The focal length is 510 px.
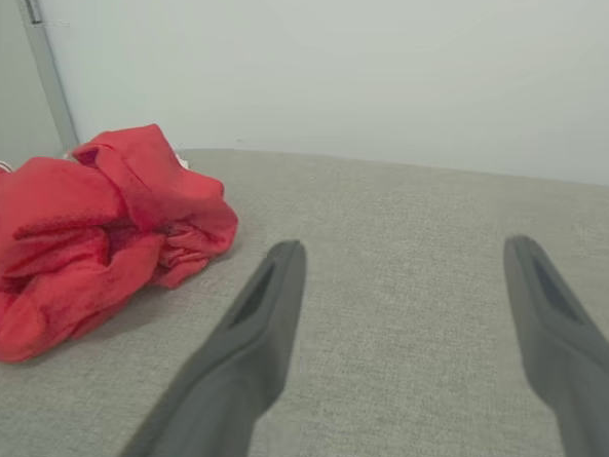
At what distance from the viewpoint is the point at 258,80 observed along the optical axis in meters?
0.727

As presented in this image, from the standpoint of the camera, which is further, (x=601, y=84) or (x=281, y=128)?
(x=281, y=128)

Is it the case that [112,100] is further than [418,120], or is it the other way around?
[112,100]

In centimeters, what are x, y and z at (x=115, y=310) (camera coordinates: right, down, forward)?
(-10.4, 4.6, 31.7)

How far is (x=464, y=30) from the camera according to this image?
0.588 metres

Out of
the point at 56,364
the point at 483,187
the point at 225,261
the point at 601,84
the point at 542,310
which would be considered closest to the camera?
the point at 542,310

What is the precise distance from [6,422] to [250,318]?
0.236m

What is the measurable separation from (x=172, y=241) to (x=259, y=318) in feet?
0.867

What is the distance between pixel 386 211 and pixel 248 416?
337mm

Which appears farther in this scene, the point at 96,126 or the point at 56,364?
the point at 96,126

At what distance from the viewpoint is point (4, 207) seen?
30.3cm

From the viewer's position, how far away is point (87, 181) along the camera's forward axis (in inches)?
12.53

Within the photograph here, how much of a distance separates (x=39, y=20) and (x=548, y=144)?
2.417 feet

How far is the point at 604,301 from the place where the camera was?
0.920 ft

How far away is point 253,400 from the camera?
84 mm

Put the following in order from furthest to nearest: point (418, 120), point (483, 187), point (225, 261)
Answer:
point (418, 120)
point (483, 187)
point (225, 261)

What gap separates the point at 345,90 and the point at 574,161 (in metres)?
0.324

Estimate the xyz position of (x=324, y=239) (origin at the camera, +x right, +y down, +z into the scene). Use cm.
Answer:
(1.5, 0.8, 37.3)

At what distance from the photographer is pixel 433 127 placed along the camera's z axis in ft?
2.166

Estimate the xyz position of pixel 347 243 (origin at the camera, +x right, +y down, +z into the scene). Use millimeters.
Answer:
(31, 11, 364)

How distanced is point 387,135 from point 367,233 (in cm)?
35.1

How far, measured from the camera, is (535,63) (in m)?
0.572

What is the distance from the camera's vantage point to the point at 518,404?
23.0 cm
